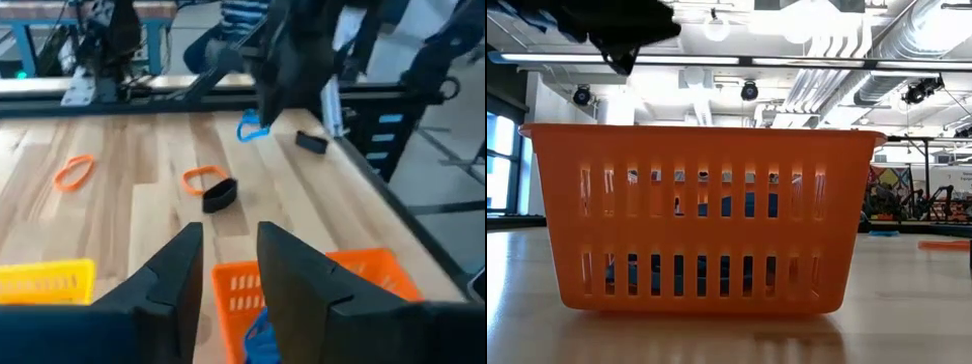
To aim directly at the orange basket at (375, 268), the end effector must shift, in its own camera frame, down.
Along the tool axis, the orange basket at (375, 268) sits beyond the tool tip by 14.5cm.
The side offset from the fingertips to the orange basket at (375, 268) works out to 13.6cm right.
